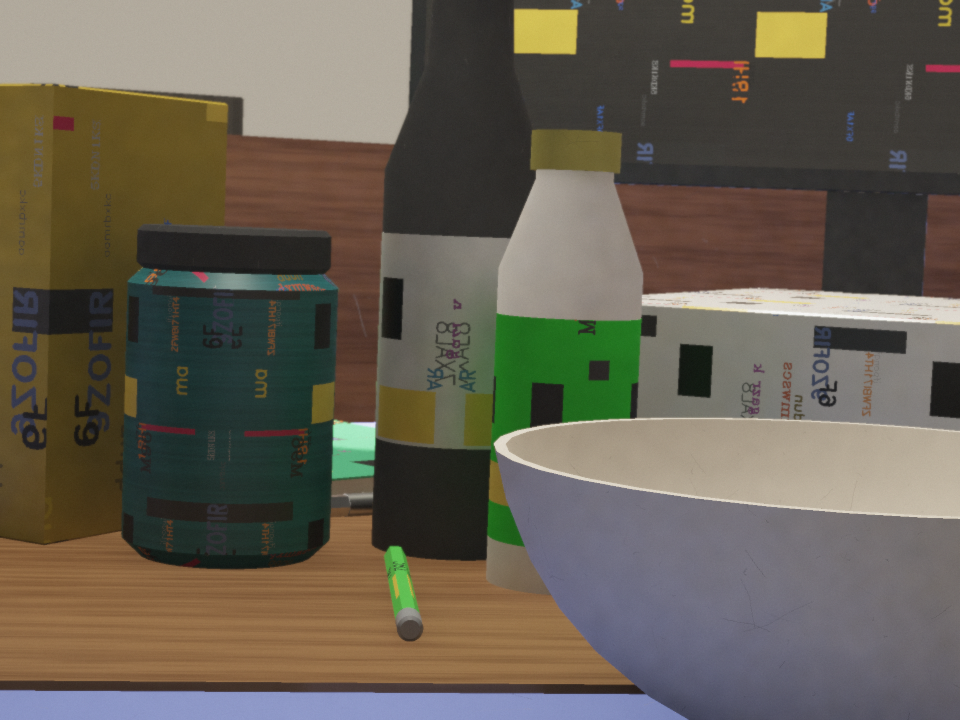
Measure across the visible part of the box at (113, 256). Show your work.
Real size ≈ 16.2 cm
Edge pixels: (113, 532), (114, 90)
Size in the image = √((114 - 113)² + (532 - 90)²) = 442 px
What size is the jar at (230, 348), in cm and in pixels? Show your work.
Real size ≈ 11.4 cm
Edge pixels: (225, 568), (234, 227)
Size in the image = √((234 - 225)² + (568 - 227)²) = 341 px
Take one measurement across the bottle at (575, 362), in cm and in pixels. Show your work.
Real size ≈ 4.7 cm
Edge pixels: (495, 359), (638, 365)
Size in the image = √((638 - 495)² + (365 - 359)²) = 143 px
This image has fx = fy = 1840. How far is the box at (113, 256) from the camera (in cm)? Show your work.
Depth = focal length × real size / size in the image = 1840 × 16.2 / 442 = 67.4 cm
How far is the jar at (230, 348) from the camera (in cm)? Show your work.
Depth = focal length × real size / size in the image = 1840 × 11.4 / 341 = 61.5 cm
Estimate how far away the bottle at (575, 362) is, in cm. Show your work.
Depth = focal length × real size / size in the image = 1840 × 4.7 / 143 = 60.5 cm
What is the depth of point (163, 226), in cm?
61.8
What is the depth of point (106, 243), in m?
0.67
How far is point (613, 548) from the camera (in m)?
0.40
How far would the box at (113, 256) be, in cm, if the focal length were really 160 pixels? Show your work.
Depth = focal length × real size / size in the image = 160 × 16.2 / 442 = 5.9 cm
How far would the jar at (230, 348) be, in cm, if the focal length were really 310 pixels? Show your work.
Depth = focal length × real size / size in the image = 310 × 11.4 / 341 = 10.4 cm
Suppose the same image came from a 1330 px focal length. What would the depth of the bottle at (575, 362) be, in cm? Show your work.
Depth = focal length × real size / size in the image = 1330 × 4.7 / 143 = 43.7 cm
